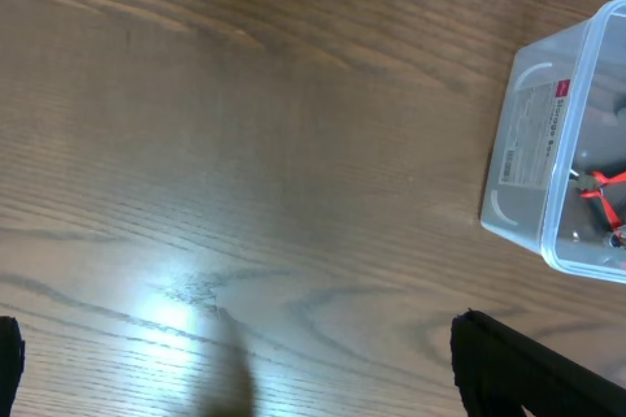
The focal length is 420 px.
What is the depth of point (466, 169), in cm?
38.0
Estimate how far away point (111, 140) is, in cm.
35.7
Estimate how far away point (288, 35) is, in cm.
35.9
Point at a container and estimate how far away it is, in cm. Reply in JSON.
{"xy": [583, 72], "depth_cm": 27.9}
